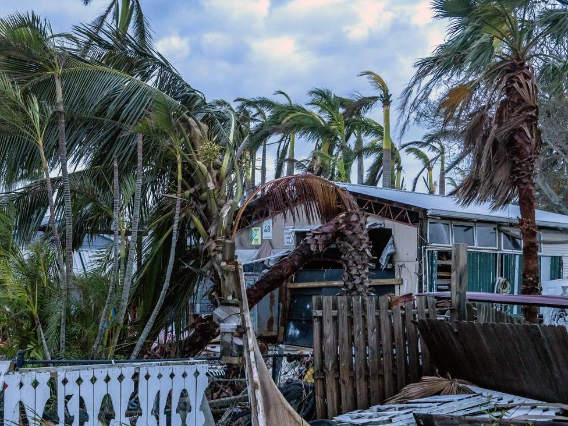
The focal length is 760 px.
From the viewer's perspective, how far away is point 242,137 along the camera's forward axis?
34.4 feet

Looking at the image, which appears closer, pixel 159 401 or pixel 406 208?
pixel 159 401

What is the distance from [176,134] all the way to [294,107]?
59.3ft

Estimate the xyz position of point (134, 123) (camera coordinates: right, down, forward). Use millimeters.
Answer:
(-1835, -1109, 9221)

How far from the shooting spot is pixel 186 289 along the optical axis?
33.5 ft

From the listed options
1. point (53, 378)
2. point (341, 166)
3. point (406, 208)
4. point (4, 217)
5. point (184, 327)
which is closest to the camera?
point (53, 378)

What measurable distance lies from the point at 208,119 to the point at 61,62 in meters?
2.15

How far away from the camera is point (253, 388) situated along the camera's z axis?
6.46m

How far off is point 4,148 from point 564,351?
652 cm

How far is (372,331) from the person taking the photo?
27.4 feet

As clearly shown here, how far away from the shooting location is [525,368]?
8.02 metres

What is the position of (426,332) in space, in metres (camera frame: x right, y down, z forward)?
(1.58, 1.34, 8.79)

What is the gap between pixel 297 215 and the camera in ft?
41.5

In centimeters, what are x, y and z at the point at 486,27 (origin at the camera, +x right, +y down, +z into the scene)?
(300, -279, 1203)

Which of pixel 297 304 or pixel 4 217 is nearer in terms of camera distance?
pixel 4 217

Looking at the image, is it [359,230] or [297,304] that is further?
[297,304]

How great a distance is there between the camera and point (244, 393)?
29.7ft

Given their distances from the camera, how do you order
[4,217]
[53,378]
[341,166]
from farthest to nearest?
1. [341,166]
2. [4,217]
3. [53,378]

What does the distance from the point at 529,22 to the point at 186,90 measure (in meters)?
5.27

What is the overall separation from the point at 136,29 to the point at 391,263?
9205mm

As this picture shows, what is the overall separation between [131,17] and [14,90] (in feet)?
38.0

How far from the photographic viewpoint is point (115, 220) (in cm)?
865

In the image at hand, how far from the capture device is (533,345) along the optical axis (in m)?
7.81
